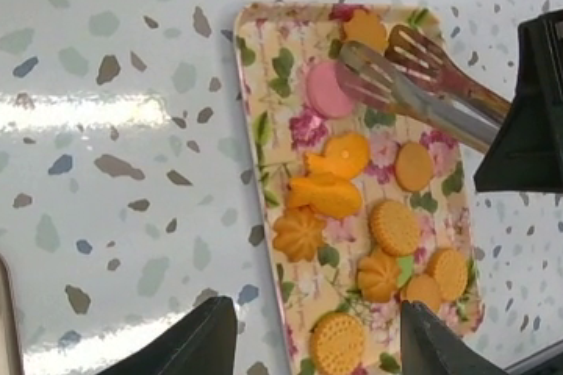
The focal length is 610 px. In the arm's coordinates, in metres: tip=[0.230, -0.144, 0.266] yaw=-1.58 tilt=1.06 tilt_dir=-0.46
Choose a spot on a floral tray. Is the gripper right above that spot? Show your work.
Floral tray: pixel (282, 38)
Going straight down, the gripper lands at: (53, 271)
Offset right in the image ≈ 0.149 m
Offset up in the image ≈ 0.167 m
Image right, in the arm's axes = (cos(yaw), sin(yaw)) = (cos(-1.58), sin(-1.58)) = (-0.009, -1.000)
Image up, in the arm's axes = (-sin(yaw), cos(yaw)) = (1.000, -0.009)
Move = offset right · image right + offset up · image up = 0.149 · (-0.009, -1.000) + 0.167 · (1.000, -0.009) = (0.166, -0.151) m
Target = tip + move = (0.230, -0.144) + (0.166, -0.151) = (0.396, -0.295) m
Distance to move = √(0.166² + (-0.151)²) = 0.224 m
Lined up (within 0.02 m)? 0.224 ≥ 0.02, so no
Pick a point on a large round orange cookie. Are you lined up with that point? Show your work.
Large round orange cookie: pixel (393, 219)
Going straight down, the gripper lands at: (53, 271)
Offset right in the image ≈ 0.247 m
Offset up in the image ≈ 0.037 m
Image right, in the arm's axes = (cos(yaw), sin(yaw)) = (cos(-1.58), sin(-1.58)) = (-0.009, -1.000)
Image up, in the arm's axes = (-sin(yaw), cos(yaw)) = (1.000, -0.009)
Move = offset right · image right + offset up · image up = 0.247 · (-0.009, -1.000) + 0.037 · (1.000, -0.009) = (0.035, -0.247) m
Target = tip + move = (0.230, -0.144) + (0.035, -0.247) = (0.265, -0.391) m
Distance to move = √(0.035² + (-0.247)²) = 0.249 m
Lined up (within 0.02 m)? 0.249 ≥ 0.02, so no
